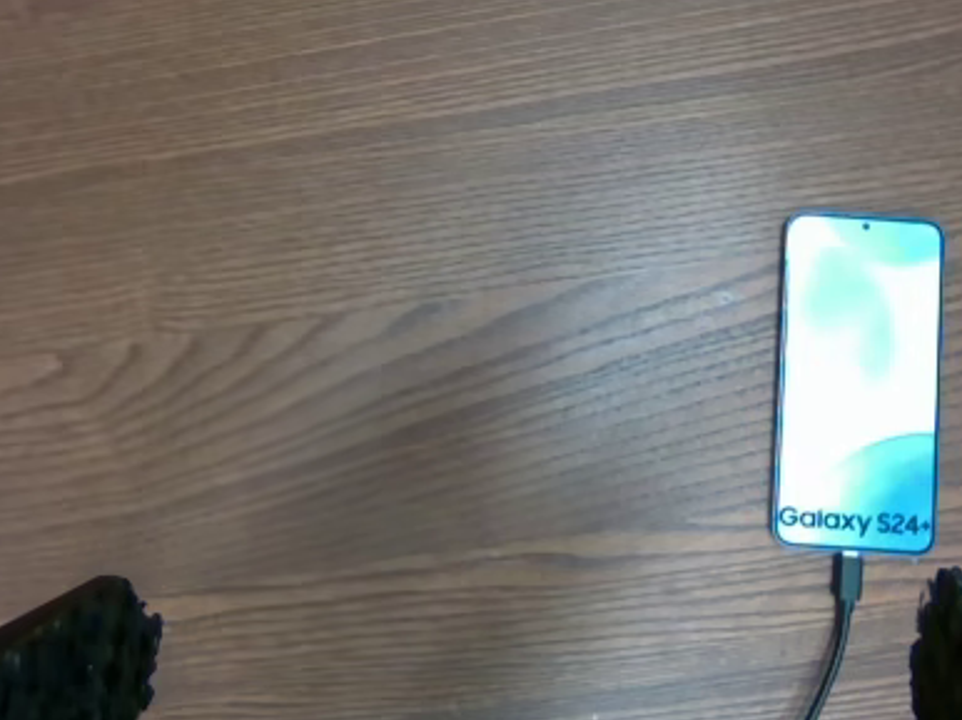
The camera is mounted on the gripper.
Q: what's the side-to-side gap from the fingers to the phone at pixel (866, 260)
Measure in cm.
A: Right 15.4 cm.
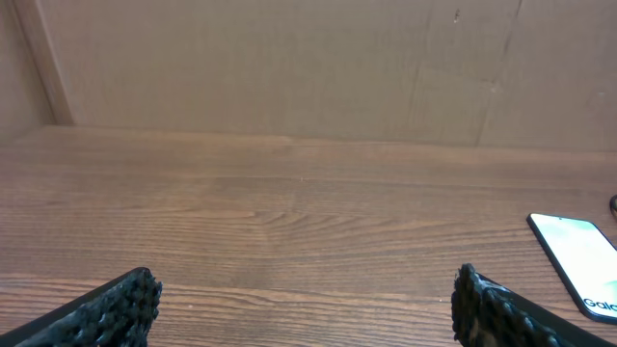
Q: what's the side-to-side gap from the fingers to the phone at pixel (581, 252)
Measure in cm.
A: Right 30.9 cm.
